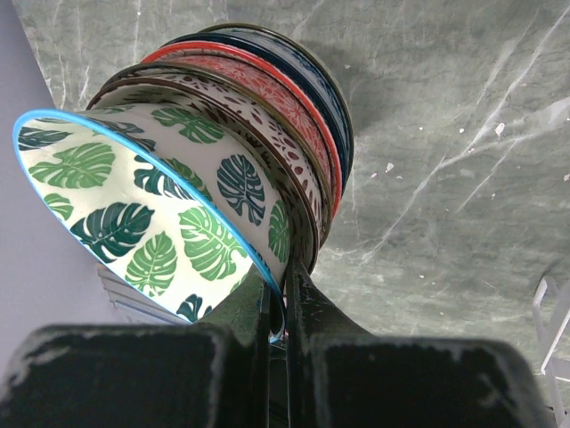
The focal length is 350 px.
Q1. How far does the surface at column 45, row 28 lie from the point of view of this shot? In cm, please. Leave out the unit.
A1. 27.8

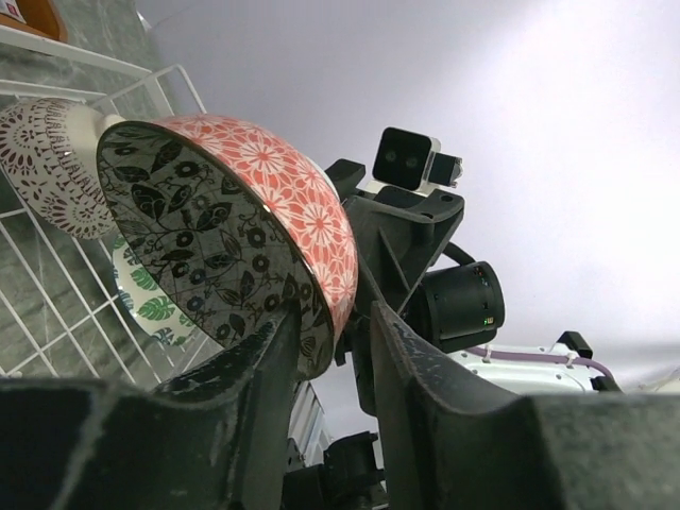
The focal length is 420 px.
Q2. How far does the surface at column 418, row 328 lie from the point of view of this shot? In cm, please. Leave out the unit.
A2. 33.3

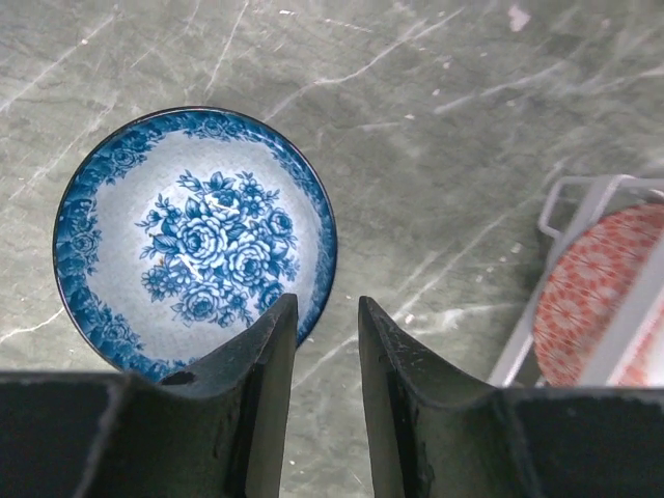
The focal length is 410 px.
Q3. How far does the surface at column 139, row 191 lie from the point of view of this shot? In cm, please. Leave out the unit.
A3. 17.8

